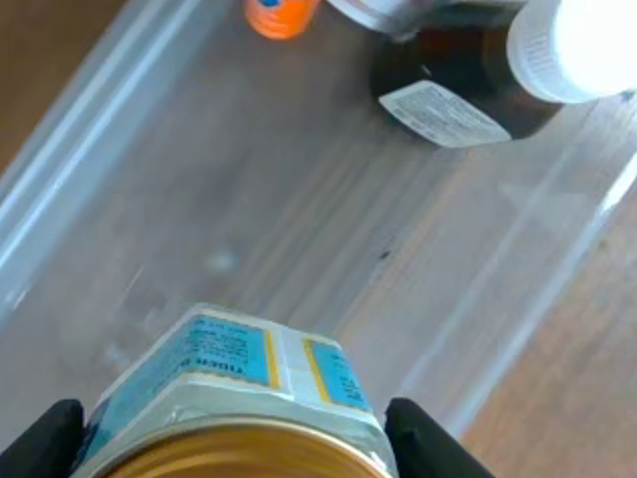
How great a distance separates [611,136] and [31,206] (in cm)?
24.5

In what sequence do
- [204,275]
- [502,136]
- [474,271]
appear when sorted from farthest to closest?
[474,271] > [204,275] > [502,136]

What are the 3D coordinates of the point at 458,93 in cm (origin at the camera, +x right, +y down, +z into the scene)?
(4.3, -4.6, 21.0)

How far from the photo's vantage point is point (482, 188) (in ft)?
0.933

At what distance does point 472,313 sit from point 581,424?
70 mm

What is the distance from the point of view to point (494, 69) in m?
0.195

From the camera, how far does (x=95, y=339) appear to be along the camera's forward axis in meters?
0.257

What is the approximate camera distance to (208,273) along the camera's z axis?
0.264 meters

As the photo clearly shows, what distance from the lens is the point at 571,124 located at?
0.952 feet

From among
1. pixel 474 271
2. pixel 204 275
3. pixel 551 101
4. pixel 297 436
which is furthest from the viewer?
pixel 474 271

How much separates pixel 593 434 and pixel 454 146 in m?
0.144

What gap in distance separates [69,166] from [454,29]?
5.98 inches

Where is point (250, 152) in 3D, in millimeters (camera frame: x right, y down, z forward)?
(-28, -35, 263)

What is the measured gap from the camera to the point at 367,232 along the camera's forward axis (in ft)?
0.905

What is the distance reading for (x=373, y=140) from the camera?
0.273m

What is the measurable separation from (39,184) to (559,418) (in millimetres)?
240

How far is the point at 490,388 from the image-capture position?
29.2 cm

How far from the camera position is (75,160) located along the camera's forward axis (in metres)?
0.250

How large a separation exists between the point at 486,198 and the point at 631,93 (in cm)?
7.9

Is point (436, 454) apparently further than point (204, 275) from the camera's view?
No

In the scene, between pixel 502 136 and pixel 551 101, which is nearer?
pixel 551 101

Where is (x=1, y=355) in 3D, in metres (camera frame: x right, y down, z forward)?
(-0.127, 0.047, 0.250)

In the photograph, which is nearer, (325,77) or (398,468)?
(398,468)
